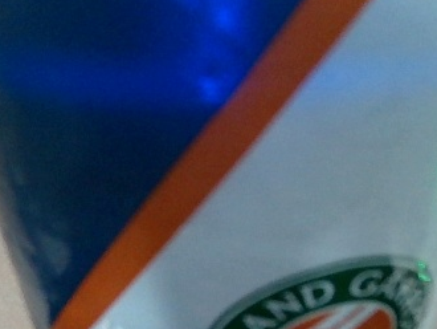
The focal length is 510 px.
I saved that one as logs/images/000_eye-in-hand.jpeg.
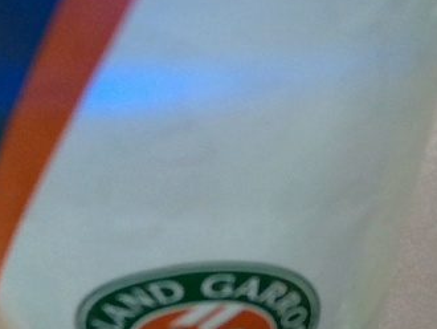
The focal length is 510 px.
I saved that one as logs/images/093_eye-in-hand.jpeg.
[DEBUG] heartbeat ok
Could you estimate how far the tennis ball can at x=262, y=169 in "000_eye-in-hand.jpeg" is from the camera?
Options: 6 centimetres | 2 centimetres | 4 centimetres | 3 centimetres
6 centimetres
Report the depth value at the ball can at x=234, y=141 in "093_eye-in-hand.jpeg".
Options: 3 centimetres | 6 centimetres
6 centimetres
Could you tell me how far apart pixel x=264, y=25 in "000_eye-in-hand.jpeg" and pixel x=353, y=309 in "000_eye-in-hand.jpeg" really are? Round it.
4 centimetres
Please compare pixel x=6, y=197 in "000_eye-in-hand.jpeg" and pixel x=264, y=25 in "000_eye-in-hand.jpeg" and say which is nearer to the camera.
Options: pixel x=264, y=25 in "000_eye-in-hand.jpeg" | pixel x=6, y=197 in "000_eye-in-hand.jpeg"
pixel x=264, y=25 in "000_eye-in-hand.jpeg"
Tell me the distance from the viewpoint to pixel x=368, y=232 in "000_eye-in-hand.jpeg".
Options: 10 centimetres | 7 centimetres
7 centimetres
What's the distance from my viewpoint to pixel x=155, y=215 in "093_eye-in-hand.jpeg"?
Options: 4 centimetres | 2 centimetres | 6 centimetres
6 centimetres
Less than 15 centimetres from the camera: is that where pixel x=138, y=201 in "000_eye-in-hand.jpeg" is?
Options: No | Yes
Yes
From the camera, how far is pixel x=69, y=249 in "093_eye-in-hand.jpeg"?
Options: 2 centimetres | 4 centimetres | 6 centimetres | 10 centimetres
6 centimetres
